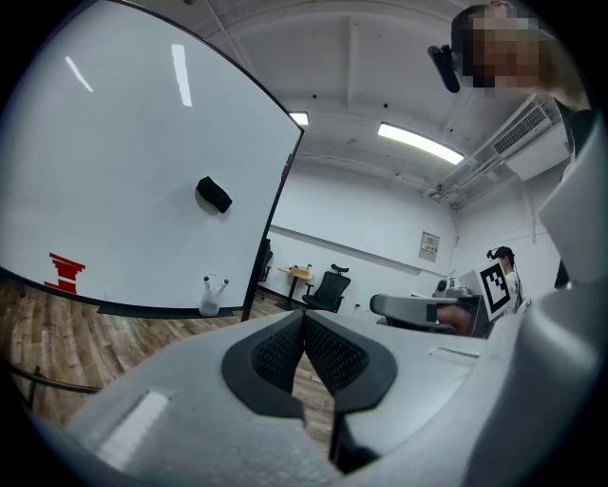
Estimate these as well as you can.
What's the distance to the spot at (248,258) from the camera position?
About 0.560 m.
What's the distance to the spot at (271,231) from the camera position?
About 3.186 m.
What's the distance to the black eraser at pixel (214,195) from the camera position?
About 0.381 m.
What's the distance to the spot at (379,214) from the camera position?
About 2.754 m.
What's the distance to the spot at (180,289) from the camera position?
About 0.367 m.
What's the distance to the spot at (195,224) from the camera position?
About 0.381 m.
